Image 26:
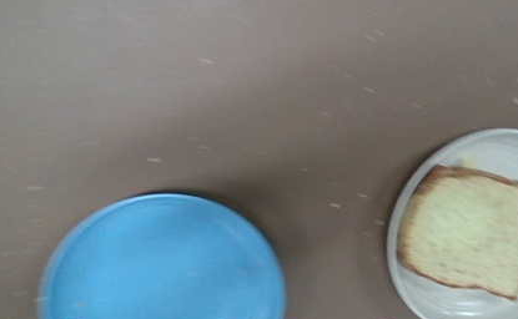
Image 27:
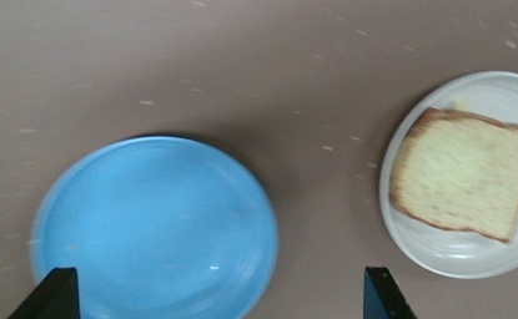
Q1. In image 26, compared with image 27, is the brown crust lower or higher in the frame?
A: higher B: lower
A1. B

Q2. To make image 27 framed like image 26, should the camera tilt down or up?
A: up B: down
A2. A

